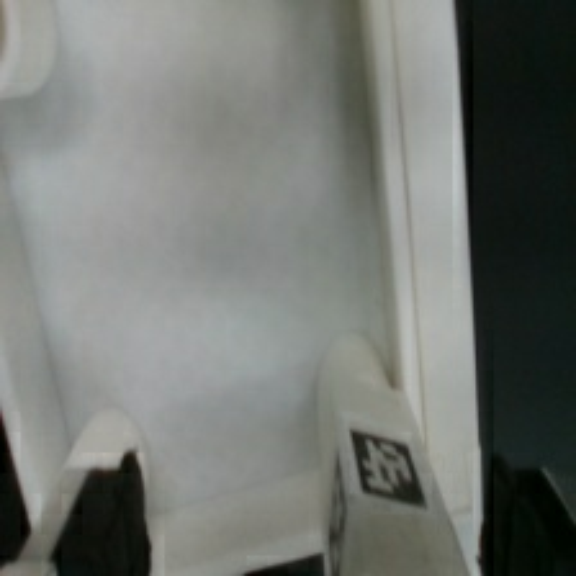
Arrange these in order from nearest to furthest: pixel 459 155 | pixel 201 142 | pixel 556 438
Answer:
pixel 459 155 < pixel 201 142 < pixel 556 438

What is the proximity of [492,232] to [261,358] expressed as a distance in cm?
10.5

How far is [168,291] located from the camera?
0.177 metres

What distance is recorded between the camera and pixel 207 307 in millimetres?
178

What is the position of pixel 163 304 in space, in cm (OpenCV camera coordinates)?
(-5.6, 0.5, 17.8)

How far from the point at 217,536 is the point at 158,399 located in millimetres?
44

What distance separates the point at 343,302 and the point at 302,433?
0.040m

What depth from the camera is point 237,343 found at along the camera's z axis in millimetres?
181

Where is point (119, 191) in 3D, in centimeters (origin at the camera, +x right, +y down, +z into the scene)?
(-7.2, -2.2, 16.9)

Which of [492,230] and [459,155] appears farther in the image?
[492,230]

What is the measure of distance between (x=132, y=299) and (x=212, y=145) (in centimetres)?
5.2

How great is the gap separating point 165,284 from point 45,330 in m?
0.055

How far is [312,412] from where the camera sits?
18.7cm

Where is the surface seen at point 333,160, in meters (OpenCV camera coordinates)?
(0.017, -0.029, 0.167)

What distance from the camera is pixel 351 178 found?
169 mm

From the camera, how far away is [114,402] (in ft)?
0.609

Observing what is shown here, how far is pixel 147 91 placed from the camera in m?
0.163

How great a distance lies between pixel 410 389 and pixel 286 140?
7.4 centimetres

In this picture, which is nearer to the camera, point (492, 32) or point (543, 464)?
point (492, 32)

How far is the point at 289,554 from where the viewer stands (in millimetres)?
168

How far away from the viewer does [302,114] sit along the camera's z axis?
16.5 centimetres

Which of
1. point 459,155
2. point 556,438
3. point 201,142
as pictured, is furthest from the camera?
point 556,438
